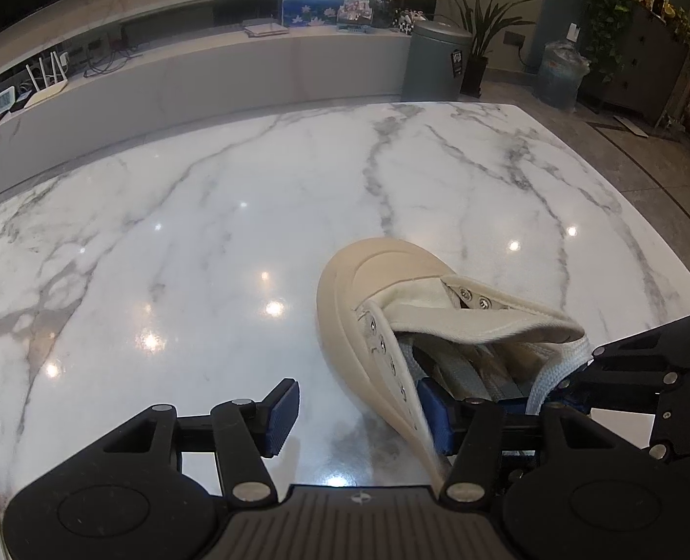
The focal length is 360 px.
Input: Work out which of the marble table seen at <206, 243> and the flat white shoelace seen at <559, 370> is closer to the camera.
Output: The flat white shoelace.
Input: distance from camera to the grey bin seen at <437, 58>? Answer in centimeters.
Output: 120.6 centimeters.
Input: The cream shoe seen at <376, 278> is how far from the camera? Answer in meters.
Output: 0.215 meters.
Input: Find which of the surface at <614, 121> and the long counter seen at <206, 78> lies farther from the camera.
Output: The surface at <614, 121>.
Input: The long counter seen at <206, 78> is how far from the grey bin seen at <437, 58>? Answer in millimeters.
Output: 890 millimeters.
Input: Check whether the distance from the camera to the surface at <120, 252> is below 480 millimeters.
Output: Yes.
